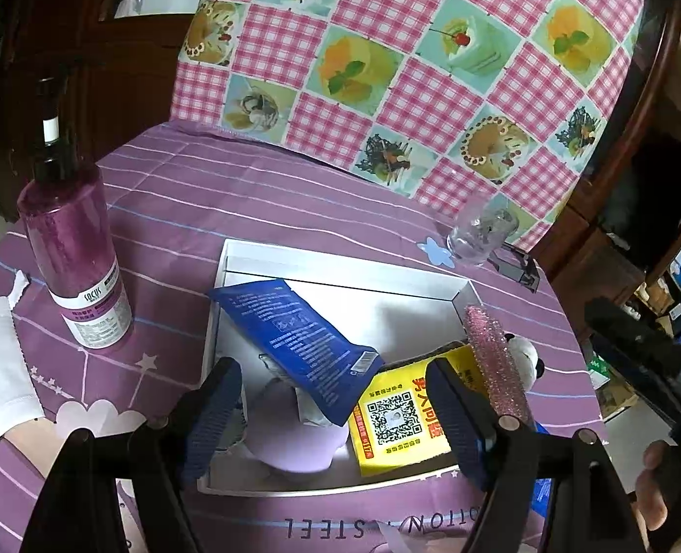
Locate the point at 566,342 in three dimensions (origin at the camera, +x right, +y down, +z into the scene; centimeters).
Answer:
(37.6, 10.6, 38.6)

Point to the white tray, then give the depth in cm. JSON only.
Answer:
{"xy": [407, 305], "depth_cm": 31.6}

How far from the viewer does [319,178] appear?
0.458m

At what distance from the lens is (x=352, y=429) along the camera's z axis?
7.18 inches

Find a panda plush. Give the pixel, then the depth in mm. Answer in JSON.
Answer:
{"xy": [529, 355], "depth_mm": 274}

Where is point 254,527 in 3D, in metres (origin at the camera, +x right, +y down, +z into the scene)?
(-0.052, 0.154, 0.130)

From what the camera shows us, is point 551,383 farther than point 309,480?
Yes

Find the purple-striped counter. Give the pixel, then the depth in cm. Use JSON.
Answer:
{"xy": [227, 198], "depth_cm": 34.9}

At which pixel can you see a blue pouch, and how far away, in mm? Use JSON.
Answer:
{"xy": [295, 345], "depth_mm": 196}

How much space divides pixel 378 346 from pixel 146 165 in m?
0.395

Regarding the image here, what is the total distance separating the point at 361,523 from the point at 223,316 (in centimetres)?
19.0

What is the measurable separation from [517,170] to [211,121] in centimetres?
53.6

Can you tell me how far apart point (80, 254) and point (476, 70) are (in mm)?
474

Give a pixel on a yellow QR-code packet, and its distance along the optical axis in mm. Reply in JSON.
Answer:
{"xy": [404, 419], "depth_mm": 180}

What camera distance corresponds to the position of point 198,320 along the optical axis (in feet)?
0.733

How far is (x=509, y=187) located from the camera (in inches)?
17.92

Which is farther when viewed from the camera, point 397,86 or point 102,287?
point 397,86

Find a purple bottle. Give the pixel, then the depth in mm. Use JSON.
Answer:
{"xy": [75, 267], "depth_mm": 117}

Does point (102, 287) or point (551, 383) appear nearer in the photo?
point (102, 287)

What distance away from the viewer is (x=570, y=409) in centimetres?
28.5

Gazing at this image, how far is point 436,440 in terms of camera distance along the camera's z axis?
0.557ft

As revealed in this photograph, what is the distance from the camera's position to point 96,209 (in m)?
0.118

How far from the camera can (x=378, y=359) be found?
22.8 centimetres
